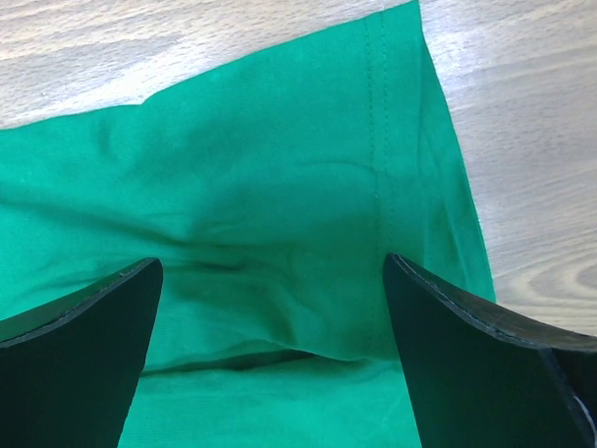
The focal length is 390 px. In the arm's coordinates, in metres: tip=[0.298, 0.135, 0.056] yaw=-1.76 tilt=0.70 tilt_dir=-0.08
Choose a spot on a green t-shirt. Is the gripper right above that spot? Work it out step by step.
Green t-shirt: at (270, 175)
Going straight down, the gripper lands at: (278, 247)
Offset right in the picture ≈ -0.002 m
Offset up in the picture ≈ 0.033 m
Picture right, in the arm's axes = (cos(yaw), sin(yaw)) = (cos(-1.76), sin(-1.76)) = (-0.188, -0.982)
Picture up, in the arm's axes = (-sin(yaw), cos(yaw)) = (0.982, -0.188)
Move = offset right * picture right + offset up * picture up = -0.002 * (-0.188, -0.982) + 0.033 * (0.982, -0.188) = (0.033, -0.004) m
Target = tip + move = (0.298, 0.135) + (0.033, -0.004) = (0.331, 0.131) m
Length of the move = sqrt(0.033^2 + (-0.004)^2) = 0.033 m
Lined up (within 0.02 m)? 0.033 >= 0.02, so no
